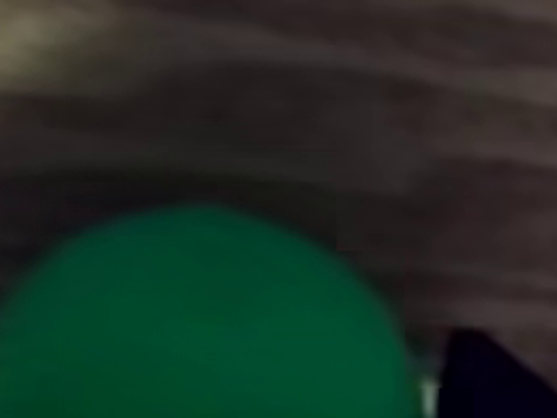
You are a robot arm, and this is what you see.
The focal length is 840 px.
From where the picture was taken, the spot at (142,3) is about 10.8 cm away.
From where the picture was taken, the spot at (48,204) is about 12.1 cm away.
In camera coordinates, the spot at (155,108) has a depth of 11.5 cm.
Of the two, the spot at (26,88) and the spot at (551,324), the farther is the spot at (551,324).
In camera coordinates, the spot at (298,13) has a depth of 11.0 cm.
